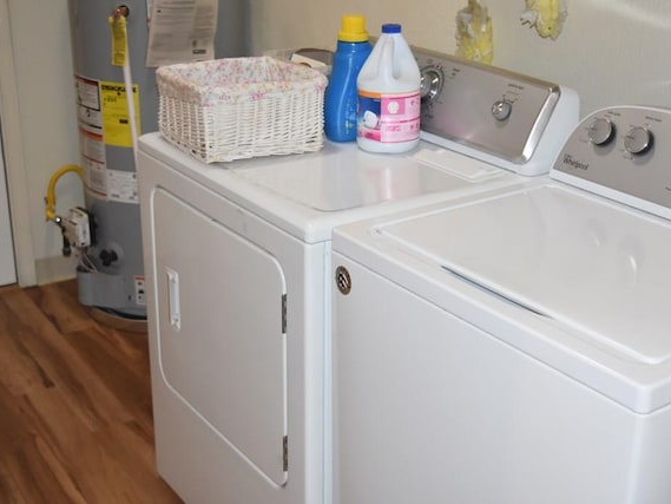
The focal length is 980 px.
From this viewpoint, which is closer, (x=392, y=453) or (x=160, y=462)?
(x=392, y=453)

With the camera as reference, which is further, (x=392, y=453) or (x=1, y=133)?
(x=1, y=133)

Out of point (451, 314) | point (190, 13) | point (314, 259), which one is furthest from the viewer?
point (190, 13)

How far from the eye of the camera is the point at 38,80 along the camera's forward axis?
3.19 metres

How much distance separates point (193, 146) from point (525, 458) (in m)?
0.88

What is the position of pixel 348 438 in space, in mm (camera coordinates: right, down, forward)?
(21, 299, 1567)

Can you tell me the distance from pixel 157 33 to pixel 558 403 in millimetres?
1874

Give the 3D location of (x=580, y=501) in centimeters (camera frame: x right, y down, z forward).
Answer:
(29, 29, 113)

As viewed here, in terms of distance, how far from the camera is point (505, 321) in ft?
3.89

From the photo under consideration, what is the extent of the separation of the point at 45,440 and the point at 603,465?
1.79 meters

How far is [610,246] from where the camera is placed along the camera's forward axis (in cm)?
141

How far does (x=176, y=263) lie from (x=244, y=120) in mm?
354

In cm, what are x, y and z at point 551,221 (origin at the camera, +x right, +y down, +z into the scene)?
(33, -5, 151)

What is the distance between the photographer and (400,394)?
1404mm

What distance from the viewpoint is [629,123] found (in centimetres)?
159

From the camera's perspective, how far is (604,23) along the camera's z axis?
5.74 feet

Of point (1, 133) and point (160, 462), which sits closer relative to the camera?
point (160, 462)

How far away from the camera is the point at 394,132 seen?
5.90 feet

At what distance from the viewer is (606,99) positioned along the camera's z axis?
178 cm

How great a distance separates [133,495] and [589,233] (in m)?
1.36

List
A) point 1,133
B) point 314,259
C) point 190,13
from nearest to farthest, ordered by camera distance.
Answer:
point 314,259
point 190,13
point 1,133

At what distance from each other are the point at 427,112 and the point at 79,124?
1.50 m

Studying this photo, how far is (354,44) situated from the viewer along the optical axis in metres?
1.86
